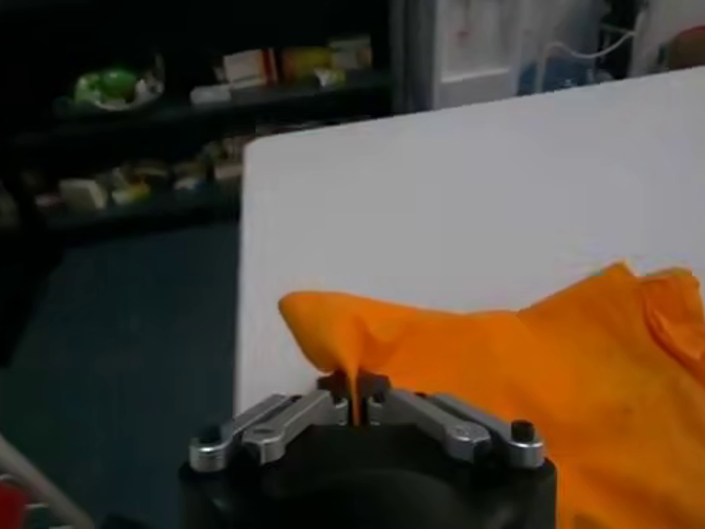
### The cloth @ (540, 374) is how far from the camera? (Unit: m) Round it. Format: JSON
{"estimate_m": 0.29}

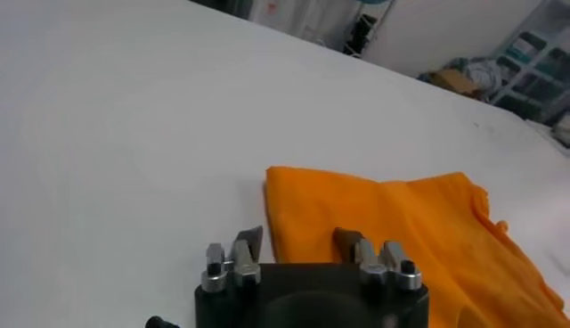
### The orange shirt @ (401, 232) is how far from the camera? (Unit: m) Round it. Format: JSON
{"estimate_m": 0.27}

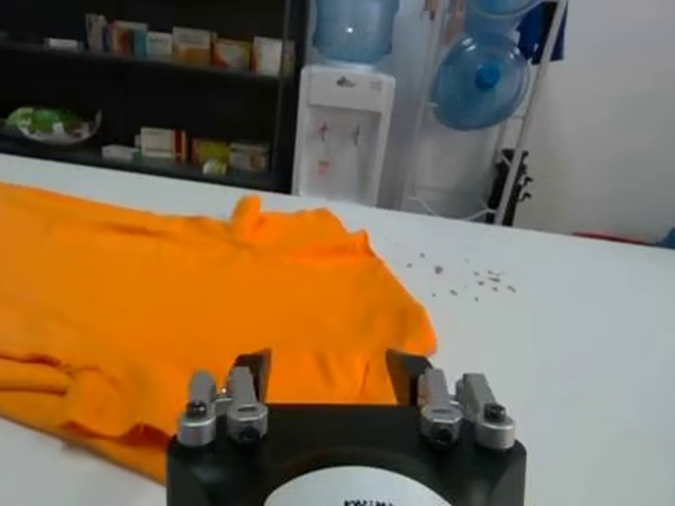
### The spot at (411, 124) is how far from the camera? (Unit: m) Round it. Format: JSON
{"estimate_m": 1.79}

